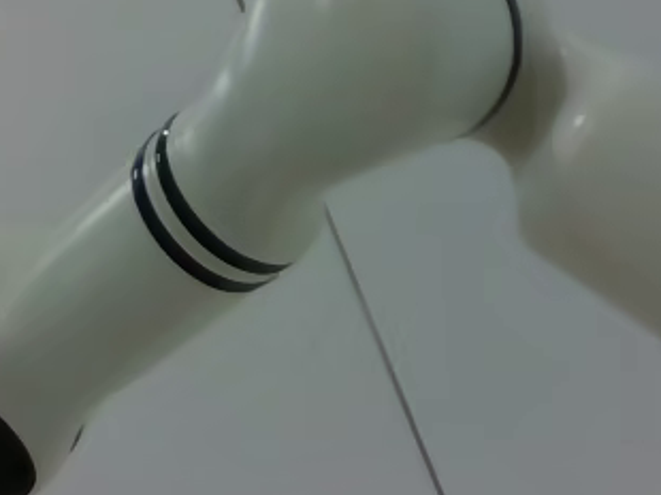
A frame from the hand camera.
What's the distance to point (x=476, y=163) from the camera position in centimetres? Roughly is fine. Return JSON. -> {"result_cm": 87}
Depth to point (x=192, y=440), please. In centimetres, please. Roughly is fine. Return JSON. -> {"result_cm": 83}
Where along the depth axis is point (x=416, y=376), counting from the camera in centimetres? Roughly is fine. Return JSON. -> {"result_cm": 85}
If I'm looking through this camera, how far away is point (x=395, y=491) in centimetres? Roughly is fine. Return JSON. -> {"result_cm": 85}
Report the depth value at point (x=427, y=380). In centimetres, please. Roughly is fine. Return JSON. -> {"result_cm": 85}
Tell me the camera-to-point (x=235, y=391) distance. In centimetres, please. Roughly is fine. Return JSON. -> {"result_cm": 84}
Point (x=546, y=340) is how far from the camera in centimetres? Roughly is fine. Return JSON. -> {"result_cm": 86}
